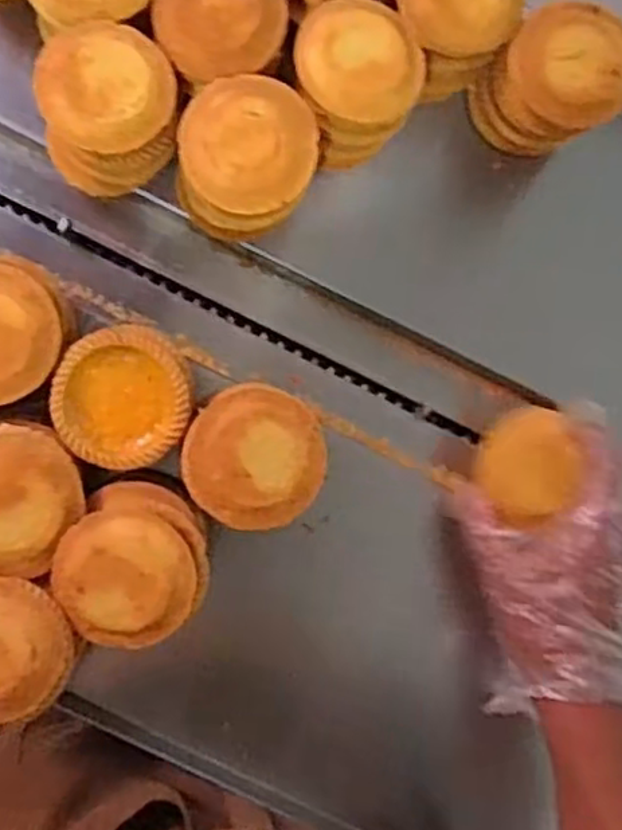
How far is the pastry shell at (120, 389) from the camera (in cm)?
45.5
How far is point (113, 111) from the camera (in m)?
0.451
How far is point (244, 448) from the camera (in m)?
0.443
